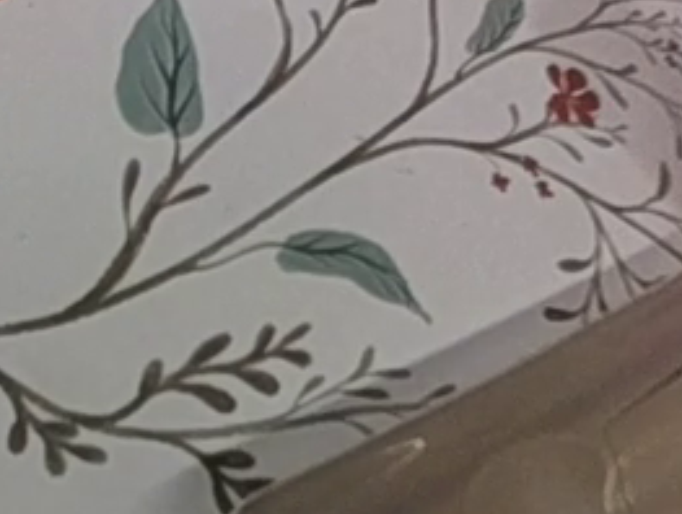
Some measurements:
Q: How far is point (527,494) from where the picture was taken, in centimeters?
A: 11.4 cm.
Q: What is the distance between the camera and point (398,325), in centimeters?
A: 14.0 cm.
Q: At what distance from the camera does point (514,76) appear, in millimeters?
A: 174 mm.
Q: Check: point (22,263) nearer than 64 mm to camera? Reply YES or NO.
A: NO.
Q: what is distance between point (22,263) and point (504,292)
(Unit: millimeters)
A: 81 mm.
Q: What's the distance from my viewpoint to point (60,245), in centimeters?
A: 11.8 cm.
